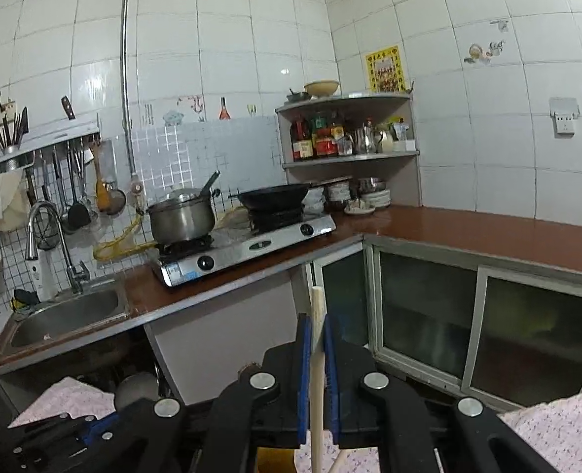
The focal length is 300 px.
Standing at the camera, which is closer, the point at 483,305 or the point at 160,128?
the point at 483,305

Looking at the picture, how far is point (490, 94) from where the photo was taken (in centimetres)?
109.1

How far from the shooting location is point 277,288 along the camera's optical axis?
44.49 inches

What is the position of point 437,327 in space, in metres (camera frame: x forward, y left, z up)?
(1.104, -0.593, -0.369)

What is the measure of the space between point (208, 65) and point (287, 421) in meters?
1.633

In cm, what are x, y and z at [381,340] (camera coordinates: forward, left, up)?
(136.1, -43.3, -50.0)

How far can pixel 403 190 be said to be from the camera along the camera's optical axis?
65.59 inches

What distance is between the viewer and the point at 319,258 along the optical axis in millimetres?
1142

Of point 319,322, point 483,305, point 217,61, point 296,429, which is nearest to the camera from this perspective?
point 296,429

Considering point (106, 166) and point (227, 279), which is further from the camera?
point (106, 166)

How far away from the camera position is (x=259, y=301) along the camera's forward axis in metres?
1.087

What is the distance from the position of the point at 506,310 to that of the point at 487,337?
0.446 ft

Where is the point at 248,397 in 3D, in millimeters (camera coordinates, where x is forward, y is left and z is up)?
(71, 12, -42)

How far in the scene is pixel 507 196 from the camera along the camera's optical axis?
117.3cm

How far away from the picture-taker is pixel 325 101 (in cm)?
146.3

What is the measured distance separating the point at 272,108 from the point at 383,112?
627 mm

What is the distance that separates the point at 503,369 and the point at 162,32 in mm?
2100

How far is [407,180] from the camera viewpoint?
1.632 meters

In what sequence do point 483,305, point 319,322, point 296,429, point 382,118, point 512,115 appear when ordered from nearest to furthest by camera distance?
1. point 296,429
2. point 319,322
3. point 483,305
4. point 512,115
5. point 382,118

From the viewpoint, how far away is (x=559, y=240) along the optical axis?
0.785 metres

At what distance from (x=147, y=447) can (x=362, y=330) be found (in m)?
1.421

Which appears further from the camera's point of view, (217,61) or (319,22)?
(319,22)

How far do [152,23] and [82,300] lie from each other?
129.9 centimetres
